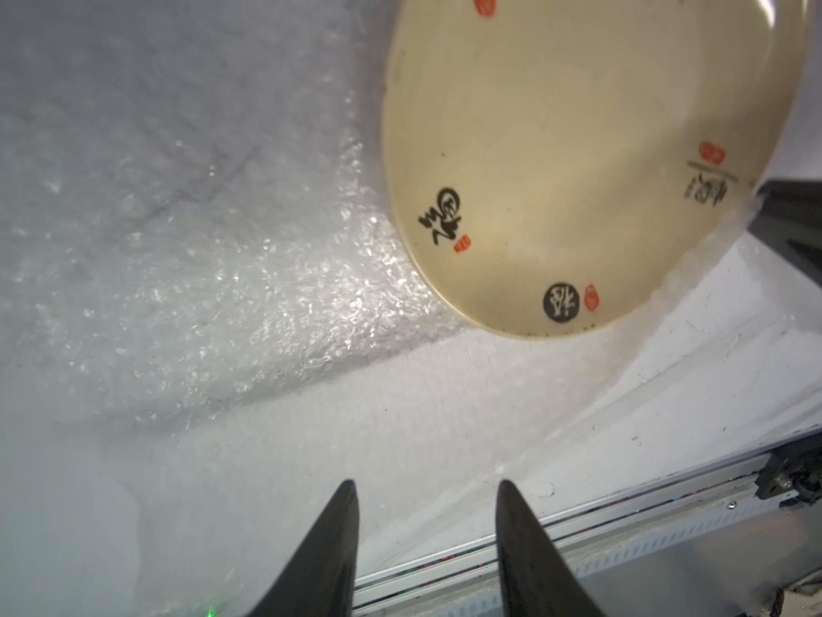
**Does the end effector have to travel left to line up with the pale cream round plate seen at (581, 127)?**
No

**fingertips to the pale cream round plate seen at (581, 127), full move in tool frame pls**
5.4 cm to the right, 8.5 cm up, 7.8 cm forward

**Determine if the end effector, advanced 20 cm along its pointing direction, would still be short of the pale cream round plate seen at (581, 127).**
No

